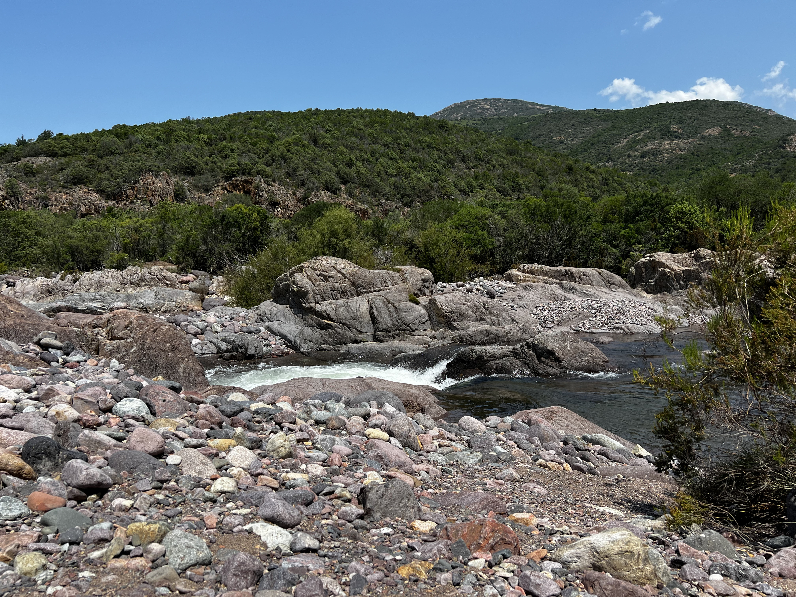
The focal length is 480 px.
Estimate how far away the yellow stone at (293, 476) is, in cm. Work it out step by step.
Edges: (280, 477), (309, 476)
Real span ~ 25.9 cm
Span in pixels = sqrt((309 - 280)**2 + (477 - 476)**2) = 29 px
Depth = focal length * real span / span in pixels = 480 * 25.9 / 29 = 428.7 cm
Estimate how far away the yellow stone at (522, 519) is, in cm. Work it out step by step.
Edges: (508, 517), (537, 520)
Real span ~ 24.3 cm
Span in pixels = sqrt((537 - 508)**2 + (520 - 517)**2) = 29 px
Depth = focal length * real span / span in pixels = 480 * 24.3 / 29 = 402.2 cm
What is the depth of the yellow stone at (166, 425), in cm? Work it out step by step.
Edges: (149, 424), (179, 424)
Real span ~ 32.8 cm
Span in pixels = 179 - 149 = 30 px
Depth = focal length * real span / span in pixels = 480 * 32.8 / 30 = 524.8 cm
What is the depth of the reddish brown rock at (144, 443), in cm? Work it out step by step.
Edges: (129, 436), (165, 446)
Real span ~ 35.1 cm
Span in pixels = sqrt((165 - 129)**2 + (446 - 436)**2) = 37 px
Depth = focal length * real span / span in pixels = 480 * 35.1 / 37 = 455.4 cm
